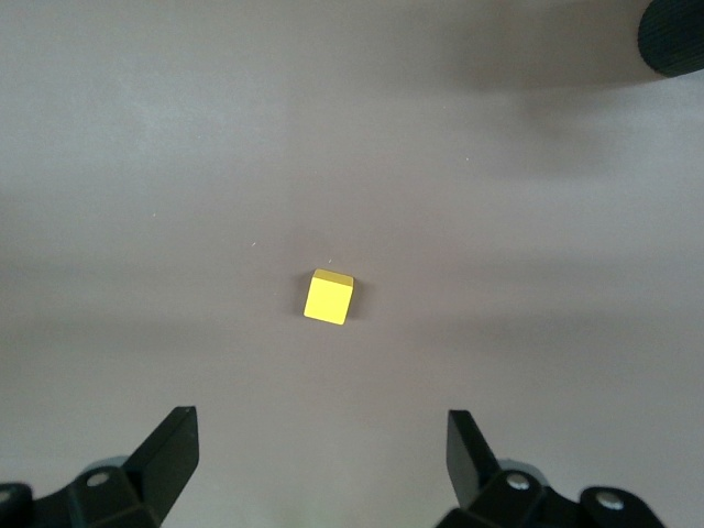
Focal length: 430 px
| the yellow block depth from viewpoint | 0.506 metres |
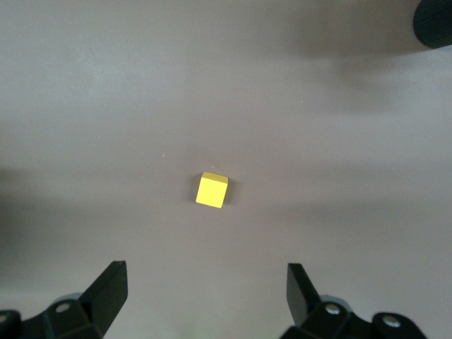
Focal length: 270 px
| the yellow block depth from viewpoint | 0.503 metres |
